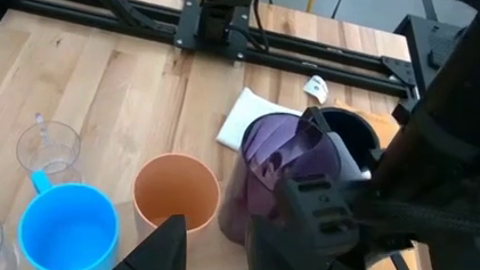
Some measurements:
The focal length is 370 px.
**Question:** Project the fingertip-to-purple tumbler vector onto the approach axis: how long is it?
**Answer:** 24.2 cm

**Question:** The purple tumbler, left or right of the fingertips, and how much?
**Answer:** right 8.5 cm

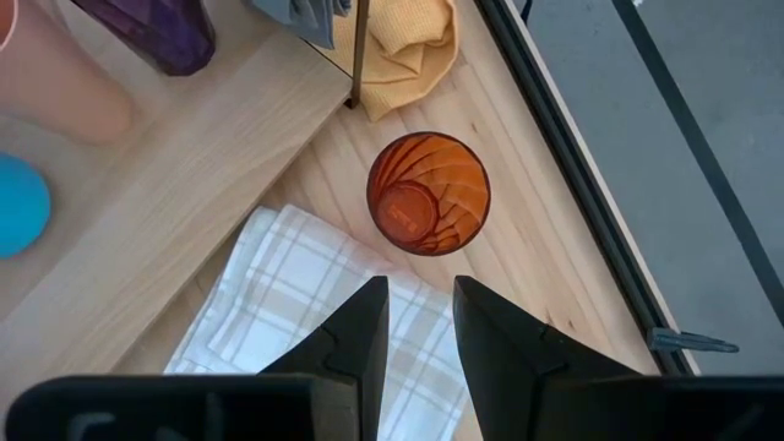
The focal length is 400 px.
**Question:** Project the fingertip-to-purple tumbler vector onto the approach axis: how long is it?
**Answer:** 20.6 cm

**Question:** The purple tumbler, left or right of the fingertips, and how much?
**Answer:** left 16.8 cm

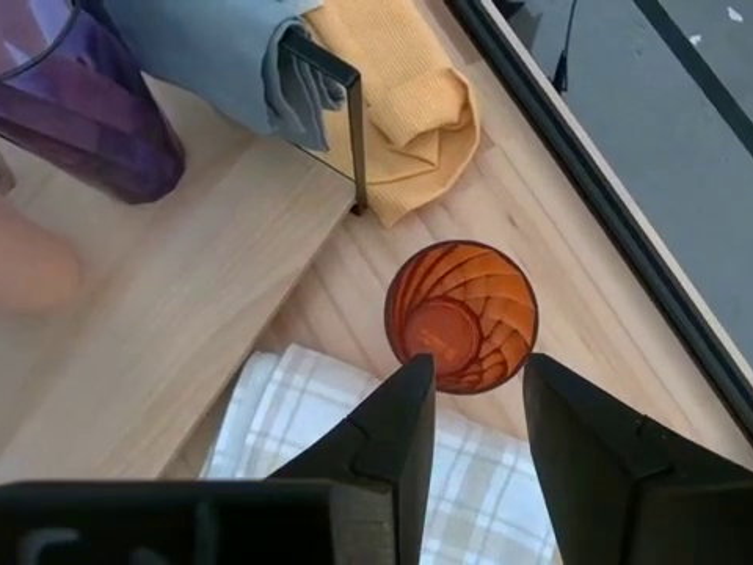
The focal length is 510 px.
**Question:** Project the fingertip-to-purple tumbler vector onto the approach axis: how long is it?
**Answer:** 13.3 cm

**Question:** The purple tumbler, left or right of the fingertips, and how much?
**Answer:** left 17.7 cm

